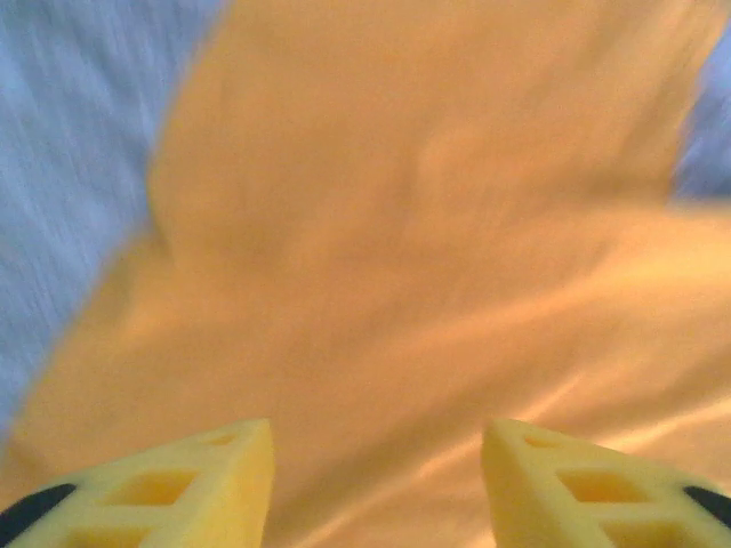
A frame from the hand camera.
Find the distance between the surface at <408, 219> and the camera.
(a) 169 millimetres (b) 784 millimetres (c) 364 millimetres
a
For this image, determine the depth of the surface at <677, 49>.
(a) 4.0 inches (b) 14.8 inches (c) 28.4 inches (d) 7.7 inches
d
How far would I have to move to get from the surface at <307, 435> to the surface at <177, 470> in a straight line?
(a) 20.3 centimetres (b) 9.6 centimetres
b
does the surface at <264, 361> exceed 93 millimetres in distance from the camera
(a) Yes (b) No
a
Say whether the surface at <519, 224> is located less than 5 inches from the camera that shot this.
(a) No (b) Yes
a
